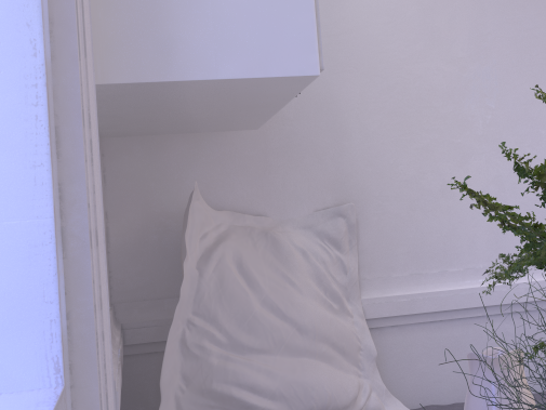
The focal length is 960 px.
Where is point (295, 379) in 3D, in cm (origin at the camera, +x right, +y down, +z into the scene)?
(6, 41, 227)

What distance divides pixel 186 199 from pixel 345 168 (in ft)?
1.42

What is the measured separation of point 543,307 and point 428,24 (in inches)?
33.9

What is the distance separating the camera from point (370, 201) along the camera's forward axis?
2606 mm

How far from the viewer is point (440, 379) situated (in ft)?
8.58

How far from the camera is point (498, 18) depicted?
2679mm

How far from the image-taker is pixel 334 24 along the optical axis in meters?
2.61

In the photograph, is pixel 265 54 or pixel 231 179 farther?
pixel 231 179

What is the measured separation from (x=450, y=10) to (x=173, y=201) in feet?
3.08

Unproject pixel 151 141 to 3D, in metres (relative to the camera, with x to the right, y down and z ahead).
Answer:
(-0.31, -0.17, 2.53)

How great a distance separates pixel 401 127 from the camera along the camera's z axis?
8.61 feet

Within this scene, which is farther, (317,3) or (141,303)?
(141,303)

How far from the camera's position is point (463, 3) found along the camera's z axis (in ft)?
8.75

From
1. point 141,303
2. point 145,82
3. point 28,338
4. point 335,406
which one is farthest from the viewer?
point 141,303

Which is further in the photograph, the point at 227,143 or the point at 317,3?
the point at 227,143

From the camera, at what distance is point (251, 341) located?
90.1 inches

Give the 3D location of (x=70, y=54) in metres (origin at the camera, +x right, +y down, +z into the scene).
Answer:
(-0.28, -0.21, 1.37)

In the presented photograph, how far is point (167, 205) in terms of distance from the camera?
99.5 inches

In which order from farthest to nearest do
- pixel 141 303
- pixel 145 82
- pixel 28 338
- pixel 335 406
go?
1. pixel 141 303
2. pixel 335 406
3. pixel 145 82
4. pixel 28 338

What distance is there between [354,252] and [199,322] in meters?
0.51

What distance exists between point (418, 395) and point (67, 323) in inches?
57.7

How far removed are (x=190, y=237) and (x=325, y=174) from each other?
440 mm

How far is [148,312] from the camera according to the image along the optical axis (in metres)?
2.51
